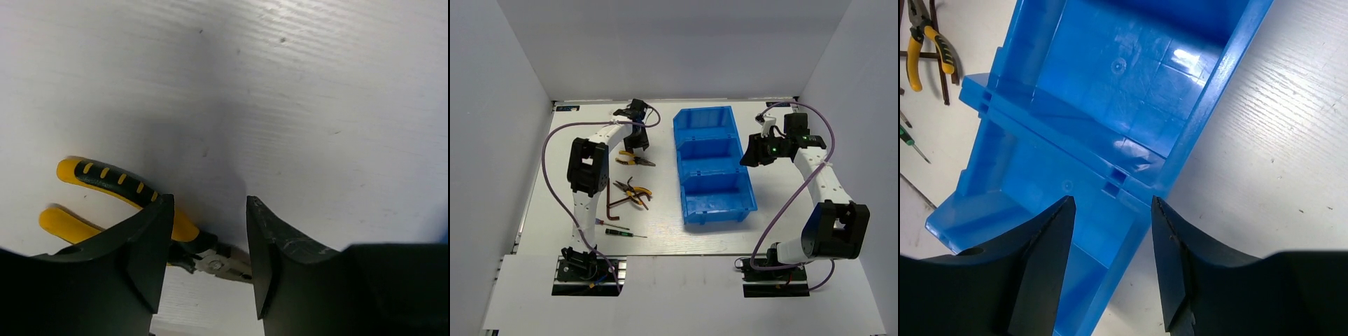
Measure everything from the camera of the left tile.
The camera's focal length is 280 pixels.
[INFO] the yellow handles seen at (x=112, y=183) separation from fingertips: 5.2 cm
